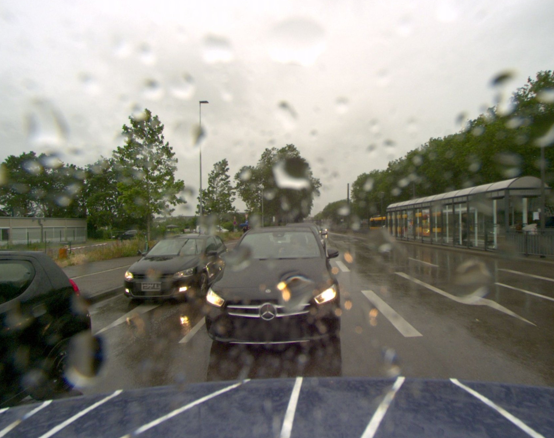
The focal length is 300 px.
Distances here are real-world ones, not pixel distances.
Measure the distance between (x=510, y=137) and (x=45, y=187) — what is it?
77.6 m

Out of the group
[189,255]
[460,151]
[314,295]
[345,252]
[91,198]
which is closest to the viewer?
[314,295]

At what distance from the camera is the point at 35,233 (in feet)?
156

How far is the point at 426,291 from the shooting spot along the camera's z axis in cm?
685

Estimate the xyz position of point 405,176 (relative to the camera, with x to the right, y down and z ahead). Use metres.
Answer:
(27.47, -9.01, 62.06)

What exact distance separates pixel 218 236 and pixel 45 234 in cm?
3600

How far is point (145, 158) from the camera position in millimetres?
18562

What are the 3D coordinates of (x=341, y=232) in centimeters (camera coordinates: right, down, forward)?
(1188, 255, 5325)

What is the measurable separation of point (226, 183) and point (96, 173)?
38008mm

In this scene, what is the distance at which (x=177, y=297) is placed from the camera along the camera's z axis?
246 inches

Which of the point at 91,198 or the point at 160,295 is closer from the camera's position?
the point at 160,295

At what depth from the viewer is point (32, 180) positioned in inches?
2526

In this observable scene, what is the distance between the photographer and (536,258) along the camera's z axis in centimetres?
987

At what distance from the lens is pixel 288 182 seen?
56.1 meters

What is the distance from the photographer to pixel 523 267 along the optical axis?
9457 millimetres

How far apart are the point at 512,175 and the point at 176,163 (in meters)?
42.8

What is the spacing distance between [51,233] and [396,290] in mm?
57910

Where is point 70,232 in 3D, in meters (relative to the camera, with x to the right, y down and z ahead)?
(-34.93, 2.48, 54.37)

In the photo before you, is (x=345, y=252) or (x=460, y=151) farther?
(x=460, y=151)

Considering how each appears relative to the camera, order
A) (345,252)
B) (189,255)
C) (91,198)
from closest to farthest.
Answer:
(189,255) → (345,252) → (91,198)

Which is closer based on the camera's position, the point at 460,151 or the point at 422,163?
the point at 460,151

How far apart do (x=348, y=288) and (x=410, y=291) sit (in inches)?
59.1

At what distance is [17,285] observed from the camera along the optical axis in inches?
109
